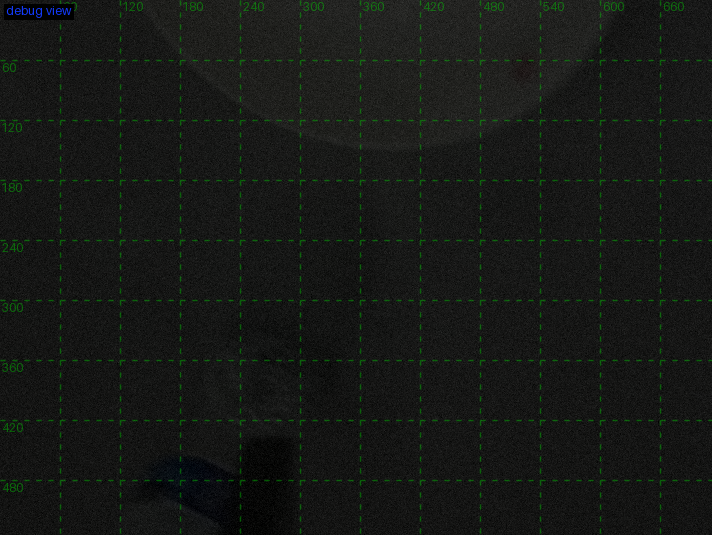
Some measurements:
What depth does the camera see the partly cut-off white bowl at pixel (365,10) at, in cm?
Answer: 40.1cm
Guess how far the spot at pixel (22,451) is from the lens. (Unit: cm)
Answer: 70.4cm
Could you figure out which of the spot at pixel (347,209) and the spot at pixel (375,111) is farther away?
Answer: the spot at pixel (347,209)
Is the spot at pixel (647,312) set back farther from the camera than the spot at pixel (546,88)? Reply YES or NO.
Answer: YES
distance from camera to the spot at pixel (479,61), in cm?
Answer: 37.9cm
